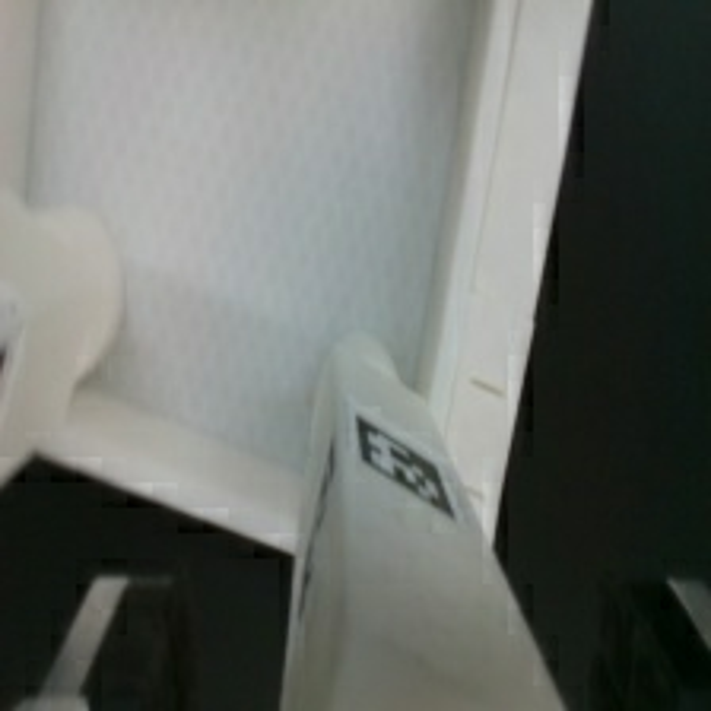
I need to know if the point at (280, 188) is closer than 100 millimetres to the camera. no
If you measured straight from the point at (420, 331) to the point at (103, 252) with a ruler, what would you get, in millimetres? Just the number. 109
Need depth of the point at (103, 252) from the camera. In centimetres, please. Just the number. 16.7
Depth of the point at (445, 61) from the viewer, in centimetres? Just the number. 17.3
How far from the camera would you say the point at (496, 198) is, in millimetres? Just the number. 153
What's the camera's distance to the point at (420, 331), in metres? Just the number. 0.183
